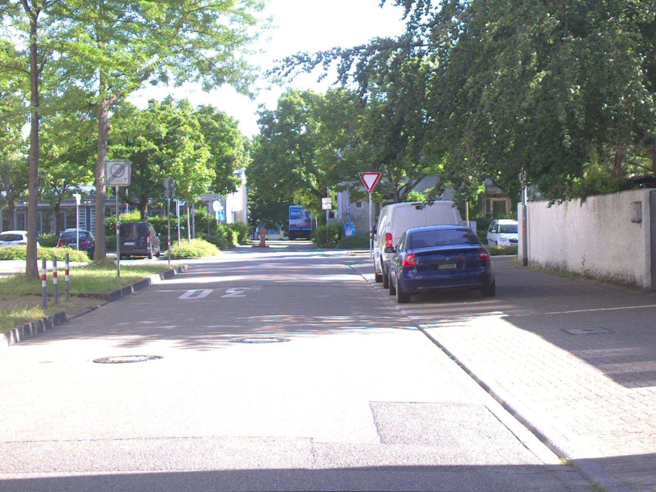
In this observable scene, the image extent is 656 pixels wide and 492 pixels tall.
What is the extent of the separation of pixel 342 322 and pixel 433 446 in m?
11.5

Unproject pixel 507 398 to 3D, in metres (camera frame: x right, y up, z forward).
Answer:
(1.59, -1.34, 12.45)

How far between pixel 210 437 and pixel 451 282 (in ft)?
50.8

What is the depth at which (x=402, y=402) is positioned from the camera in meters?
12.1

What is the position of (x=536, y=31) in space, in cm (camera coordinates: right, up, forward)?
(321, 327, 2155)

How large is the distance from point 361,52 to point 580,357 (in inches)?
376

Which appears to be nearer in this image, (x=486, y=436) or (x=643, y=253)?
(x=486, y=436)

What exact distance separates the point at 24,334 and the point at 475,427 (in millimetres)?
9716

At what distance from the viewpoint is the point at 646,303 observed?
22.6 m

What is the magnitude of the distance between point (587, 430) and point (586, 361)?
15.1 ft

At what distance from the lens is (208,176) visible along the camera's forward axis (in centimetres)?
6767

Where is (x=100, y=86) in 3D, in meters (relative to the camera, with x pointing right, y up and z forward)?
(-6.62, 4.60, 40.91)

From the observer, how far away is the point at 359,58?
23371 millimetres

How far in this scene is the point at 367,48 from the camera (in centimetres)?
2341

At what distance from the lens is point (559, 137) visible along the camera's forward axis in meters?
26.6

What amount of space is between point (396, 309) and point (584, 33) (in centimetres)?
574

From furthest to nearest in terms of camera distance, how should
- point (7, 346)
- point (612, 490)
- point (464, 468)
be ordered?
point (7, 346) > point (464, 468) > point (612, 490)

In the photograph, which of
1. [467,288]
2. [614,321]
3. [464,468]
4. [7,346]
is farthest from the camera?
[467,288]

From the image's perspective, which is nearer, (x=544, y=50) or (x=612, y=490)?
(x=612, y=490)

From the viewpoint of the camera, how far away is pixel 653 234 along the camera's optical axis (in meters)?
25.4

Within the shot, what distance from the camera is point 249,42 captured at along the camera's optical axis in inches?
1689

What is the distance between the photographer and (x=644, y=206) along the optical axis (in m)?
25.8

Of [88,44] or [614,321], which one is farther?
[88,44]
